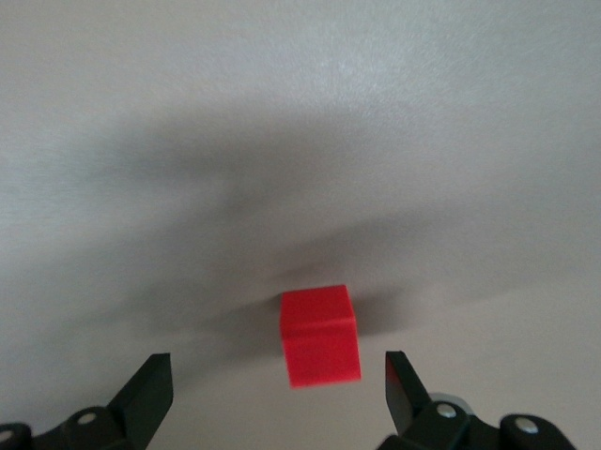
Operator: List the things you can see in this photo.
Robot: A red block and two black gripper fingers with screws are in view over a plain pale surface.
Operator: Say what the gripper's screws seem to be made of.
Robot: They seem to be made of silvery metal.
Operator: Should the TCP slide left or right to align with the small bright red matte cube at (320, 334)?
Robot: right
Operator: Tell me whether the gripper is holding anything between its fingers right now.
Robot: No, the gripper's fingers are open and nothing is held between them.
Operator: What up/down adjustment of the end effector, in its own frame, centers it on the small bright red matte cube at (320, 334)? I need it in centimetres.
Robot: up by 1.0 cm
